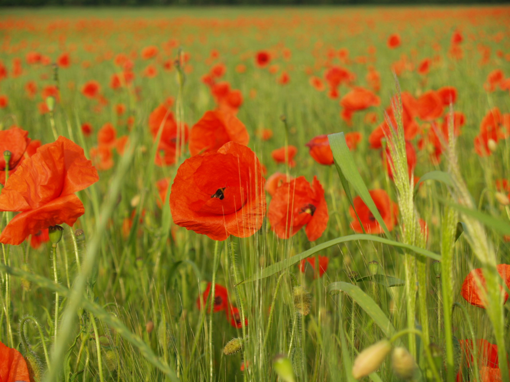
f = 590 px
Input: Depth to the green seed pod at <302, 300>, please. Measure in millimetres.
Output: 401
Input: camera to the wide green leaf blade at <331, 244> distance pls
Measure in millimetres.
Output: 354
Input: depth from camera for pixel <420, 281>
Measure in millimetres.
Output: 357
Input: From the camera, how far is pixel <411, 267> (millimetres)?
Output: 359
Input: How much distance lies between the green seed pod at <302, 300> and the wide green leaf blade at <331, 244>, point to point (millimetres)?
Output: 65
